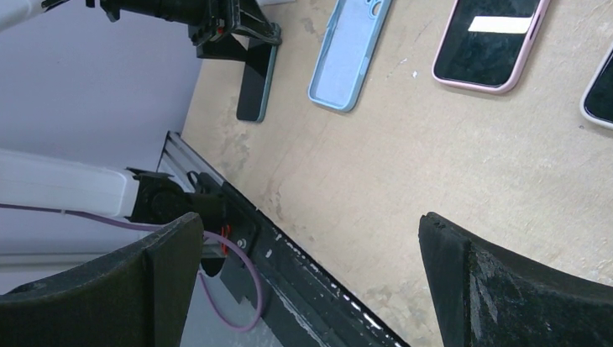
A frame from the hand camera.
(1) What's the distance to the phone case at (350, 45) from the camera position in cm?
Solution: 42.6 cm
(2) So is pixel (13, 72) further from the camera than 140 cm, would you say? (Y/N)
Solution: N
(3) Range to pixel (223, 181) in cm?
Solution: 60.2 cm
(4) Which has more distance from the camera: pixel (293, 313) or pixel (468, 283)?
Solution: pixel (293, 313)
(5) Tell me the distance from the viewpoint to pixel (158, 319). [cm]
Solution: 10.6 cm
(6) Depth-wise, pixel (606, 16) or pixel (254, 227): which comes first?
Solution: pixel (606, 16)
